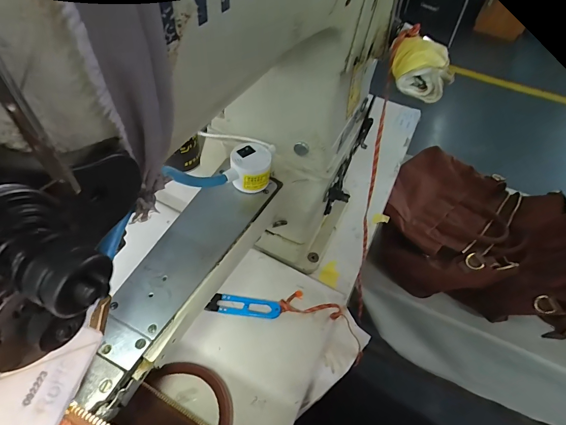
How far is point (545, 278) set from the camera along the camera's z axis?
1.839 ft

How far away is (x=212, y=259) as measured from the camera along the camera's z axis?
251 mm

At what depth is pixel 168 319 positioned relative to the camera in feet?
0.719

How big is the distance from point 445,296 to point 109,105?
0.683m

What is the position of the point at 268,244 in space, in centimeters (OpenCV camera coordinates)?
(-2.0, 4.3, 42.2)

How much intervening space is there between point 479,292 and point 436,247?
0.111m

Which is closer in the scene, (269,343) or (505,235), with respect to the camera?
(269,343)

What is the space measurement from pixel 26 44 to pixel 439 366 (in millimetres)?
920

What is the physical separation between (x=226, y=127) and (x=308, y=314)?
0.748 ft

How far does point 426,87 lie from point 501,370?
2.356 ft

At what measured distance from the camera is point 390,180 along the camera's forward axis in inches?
21.55

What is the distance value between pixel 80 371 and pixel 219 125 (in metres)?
0.273

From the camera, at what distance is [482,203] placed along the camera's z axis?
2.260 feet

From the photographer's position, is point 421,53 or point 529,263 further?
point 529,263

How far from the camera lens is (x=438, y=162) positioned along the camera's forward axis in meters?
0.733

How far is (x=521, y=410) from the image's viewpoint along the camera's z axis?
77.1cm

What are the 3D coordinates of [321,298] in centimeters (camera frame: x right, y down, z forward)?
(4.6, 10.2, 37.2)

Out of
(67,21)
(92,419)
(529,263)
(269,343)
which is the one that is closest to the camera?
(67,21)

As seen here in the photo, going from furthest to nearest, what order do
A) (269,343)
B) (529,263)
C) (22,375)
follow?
(529,263) > (269,343) > (22,375)

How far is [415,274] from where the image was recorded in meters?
0.594

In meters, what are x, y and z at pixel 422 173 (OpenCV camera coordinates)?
(0.317, -0.088, 0.712)

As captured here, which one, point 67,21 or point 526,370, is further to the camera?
point 526,370

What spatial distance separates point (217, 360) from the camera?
327mm
